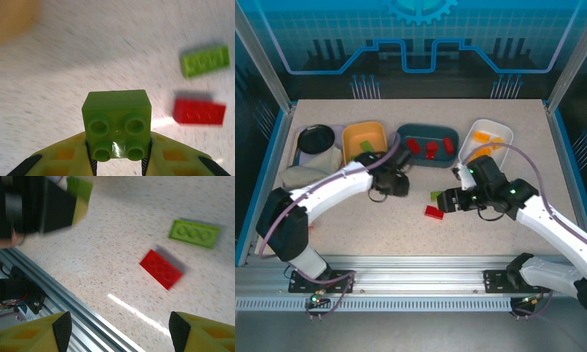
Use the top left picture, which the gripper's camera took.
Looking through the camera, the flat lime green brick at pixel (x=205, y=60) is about 192 millimetres away.
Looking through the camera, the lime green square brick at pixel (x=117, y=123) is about 68 millimetres away.
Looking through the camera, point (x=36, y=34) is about 169 millimetres away.
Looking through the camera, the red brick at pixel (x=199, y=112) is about 189 millimetres away.
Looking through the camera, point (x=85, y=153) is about 65 millimetres away.
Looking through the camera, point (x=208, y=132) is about 220 millimetres away.
